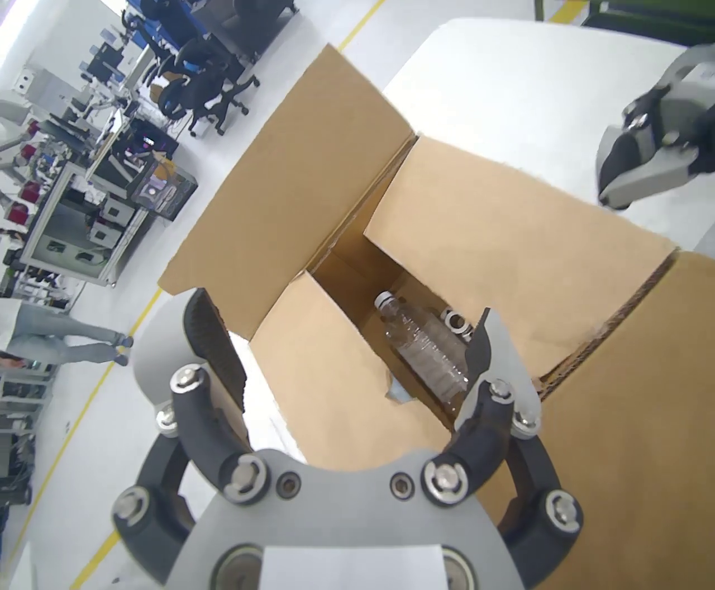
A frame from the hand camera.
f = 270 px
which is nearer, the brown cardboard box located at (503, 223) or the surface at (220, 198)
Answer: The brown cardboard box located at (503, 223).
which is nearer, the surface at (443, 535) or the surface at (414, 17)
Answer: The surface at (443, 535).
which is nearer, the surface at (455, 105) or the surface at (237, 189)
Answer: The surface at (237, 189).
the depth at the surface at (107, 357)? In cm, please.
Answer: Approximately 219.4 cm.
